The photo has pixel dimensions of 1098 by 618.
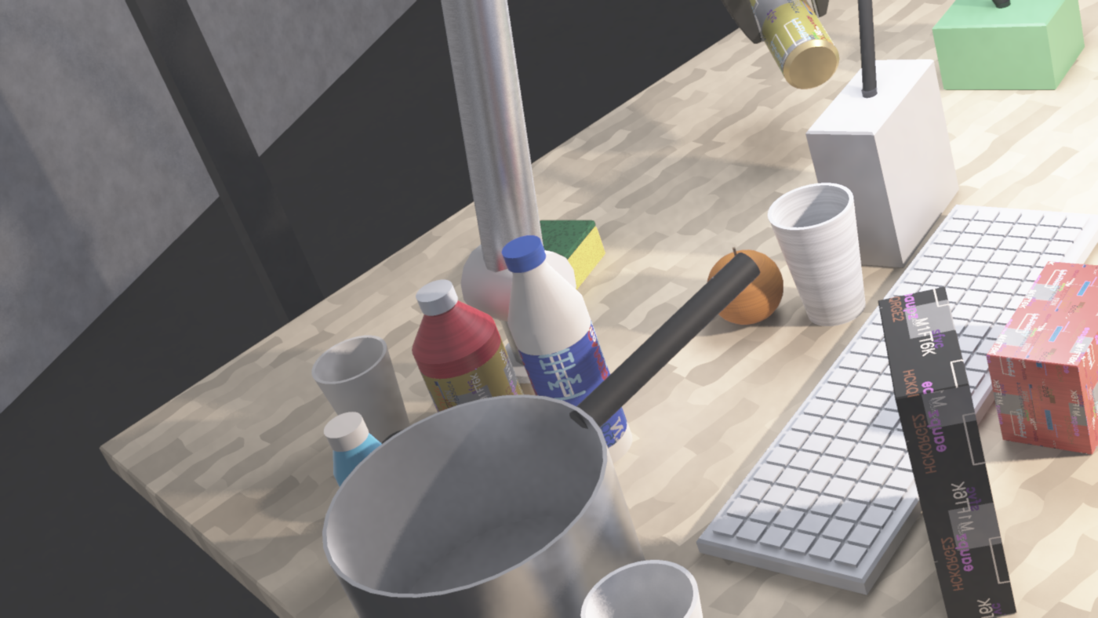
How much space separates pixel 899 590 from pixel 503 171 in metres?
0.441

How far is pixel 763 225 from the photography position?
1415 mm

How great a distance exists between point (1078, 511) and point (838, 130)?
0.384 m

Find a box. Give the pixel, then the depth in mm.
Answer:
(1050, 362), 1007 mm

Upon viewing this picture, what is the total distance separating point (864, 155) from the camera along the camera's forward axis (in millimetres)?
1236

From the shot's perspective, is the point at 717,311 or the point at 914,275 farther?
the point at 914,275

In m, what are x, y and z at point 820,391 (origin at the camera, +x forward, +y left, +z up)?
(1.154, -0.204, -0.062)

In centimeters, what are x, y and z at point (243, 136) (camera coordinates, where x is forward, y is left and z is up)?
(267.2, 53.1, 30.0)

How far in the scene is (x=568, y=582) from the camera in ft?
3.164

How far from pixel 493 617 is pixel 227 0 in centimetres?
369.5

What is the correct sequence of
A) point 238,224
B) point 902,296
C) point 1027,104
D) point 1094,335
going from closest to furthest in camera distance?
point 902,296
point 1094,335
point 1027,104
point 238,224

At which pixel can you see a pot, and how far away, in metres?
(503, 496), 1.146 metres

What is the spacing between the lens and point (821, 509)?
1.045 meters

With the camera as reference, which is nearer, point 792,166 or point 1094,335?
point 1094,335

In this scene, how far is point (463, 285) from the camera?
125.8 cm

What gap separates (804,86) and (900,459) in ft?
1.509

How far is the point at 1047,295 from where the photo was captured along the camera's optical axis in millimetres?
1067

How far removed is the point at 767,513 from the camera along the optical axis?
3.475ft

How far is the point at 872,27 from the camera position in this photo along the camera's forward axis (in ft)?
4.166
